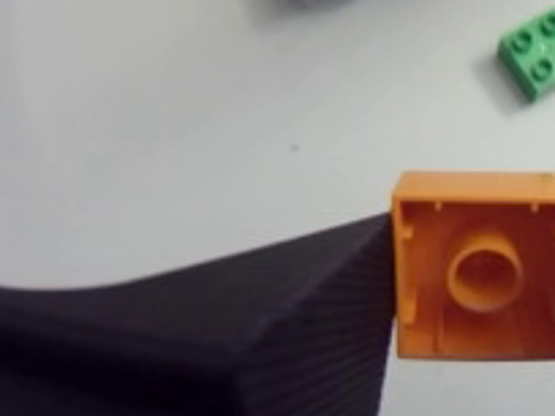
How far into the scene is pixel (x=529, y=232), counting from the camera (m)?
roughly 0.092 meters
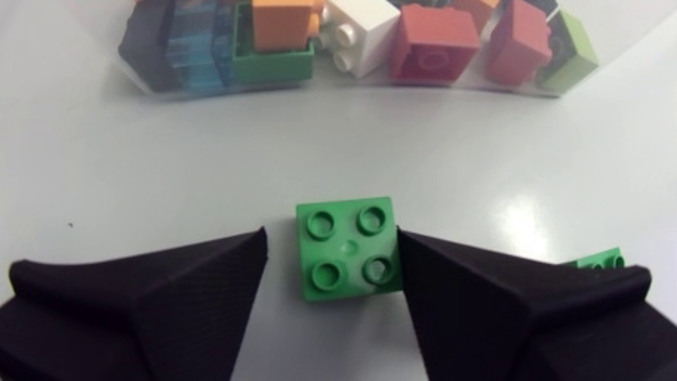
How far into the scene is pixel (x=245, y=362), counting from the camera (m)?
roughly 0.108 meters
